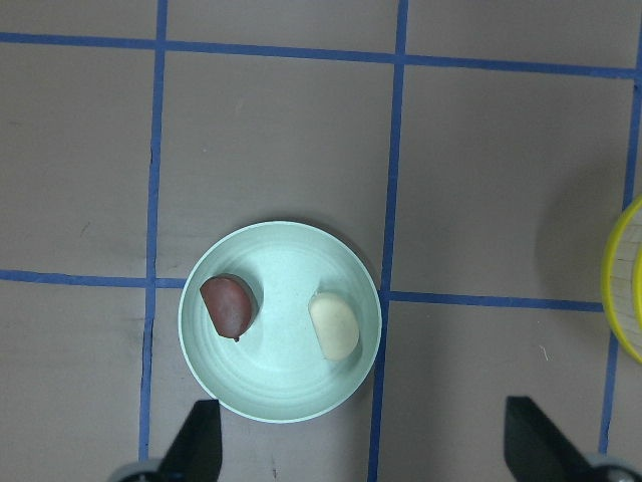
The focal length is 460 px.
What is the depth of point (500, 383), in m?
0.489
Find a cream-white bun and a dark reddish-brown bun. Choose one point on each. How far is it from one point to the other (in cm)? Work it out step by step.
Cream-white bun: pixel (333, 323), depth ≈ 45.0 cm
Dark reddish-brown bun: pixel (229, 306), depth ≈ 44.4 cm
Gap across the image ≈ 10.1 cm
Depth gap = 45.0 − 44.4 = 0.6 cm
Straight-line distance = √(gap across the image² + depth gap²) = √(10.1² + 0.6²) = 10.1 cm
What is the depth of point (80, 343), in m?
0.487
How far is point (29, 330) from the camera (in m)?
0.486
